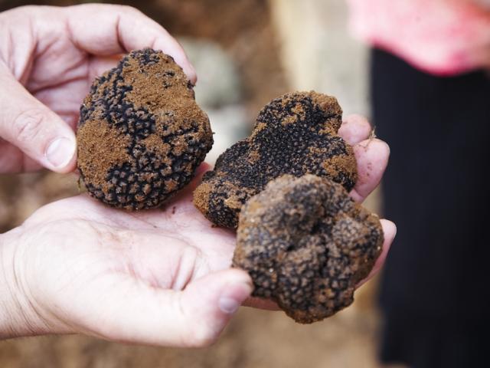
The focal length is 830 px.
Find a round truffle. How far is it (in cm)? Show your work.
Location: (278, 154)
Edges: (195, 205), (341, 117)
Span in the image = sqrt((341 - 195)**2 + (205 - 117)**2) = 170 px
Real span ~ 7.2 cm
Depth = focal length * real span / span in the image = 830 * 7.2 / 170 = 35.2 cm
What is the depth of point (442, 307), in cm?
46.5
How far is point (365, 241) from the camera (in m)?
0.310
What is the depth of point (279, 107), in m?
0.356
